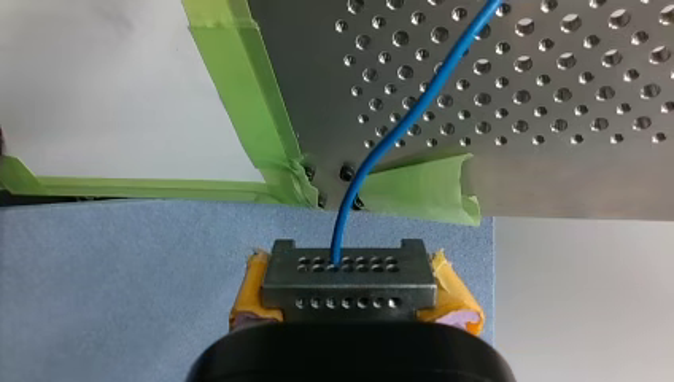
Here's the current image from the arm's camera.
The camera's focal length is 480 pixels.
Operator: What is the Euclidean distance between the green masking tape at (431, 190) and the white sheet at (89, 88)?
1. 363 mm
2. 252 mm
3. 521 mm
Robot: 2
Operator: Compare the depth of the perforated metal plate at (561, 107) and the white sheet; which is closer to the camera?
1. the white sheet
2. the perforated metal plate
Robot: 2
